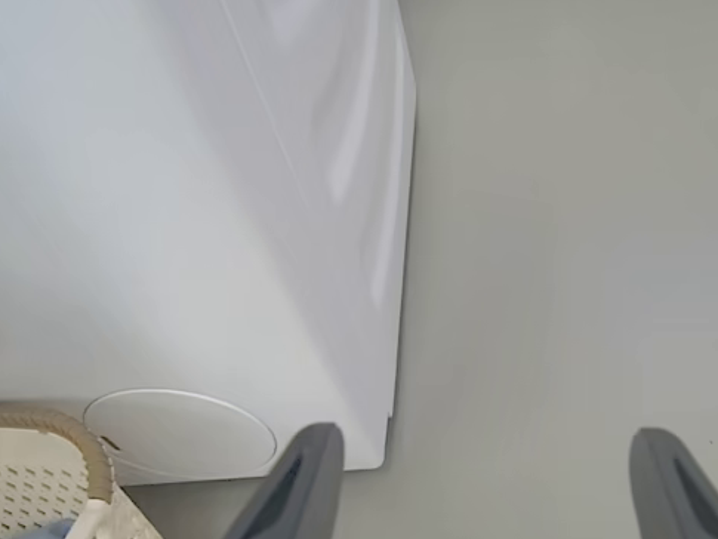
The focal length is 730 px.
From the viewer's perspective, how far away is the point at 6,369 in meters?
0.386

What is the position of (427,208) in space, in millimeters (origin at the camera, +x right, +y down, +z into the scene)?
(58, -50, 608)

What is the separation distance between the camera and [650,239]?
0.522 meters

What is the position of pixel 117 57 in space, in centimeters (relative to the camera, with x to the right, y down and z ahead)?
(-7.5, -6.6, 24.5)

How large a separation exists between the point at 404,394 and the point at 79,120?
0.295 m

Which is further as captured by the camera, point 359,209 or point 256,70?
point 359,209

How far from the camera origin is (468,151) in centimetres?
64.1

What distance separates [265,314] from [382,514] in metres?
0.177

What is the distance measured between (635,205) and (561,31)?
0.839 ft

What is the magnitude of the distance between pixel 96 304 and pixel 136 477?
17.8cm

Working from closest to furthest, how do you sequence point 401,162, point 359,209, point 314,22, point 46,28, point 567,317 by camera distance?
point 46,28 → point 314,22 → point 359,209 → point 567,317 → point 401,162

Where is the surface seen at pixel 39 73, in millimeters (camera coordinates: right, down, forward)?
(-102, -62, 252)

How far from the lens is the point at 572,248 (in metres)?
0.538

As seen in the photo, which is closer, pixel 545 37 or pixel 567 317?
pixel 567 317

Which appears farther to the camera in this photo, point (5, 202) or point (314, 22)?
point (314, 22)

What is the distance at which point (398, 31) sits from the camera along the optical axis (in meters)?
0.626

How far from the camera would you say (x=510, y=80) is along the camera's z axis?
2.269 feet

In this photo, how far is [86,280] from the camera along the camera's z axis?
0.329m

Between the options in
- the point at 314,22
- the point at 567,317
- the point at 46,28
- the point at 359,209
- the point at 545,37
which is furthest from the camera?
the point at 545,37

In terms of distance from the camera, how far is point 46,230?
30.7cm

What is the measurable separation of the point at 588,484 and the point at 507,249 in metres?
0.204

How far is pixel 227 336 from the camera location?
35.1cm

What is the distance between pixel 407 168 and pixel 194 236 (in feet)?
1.089
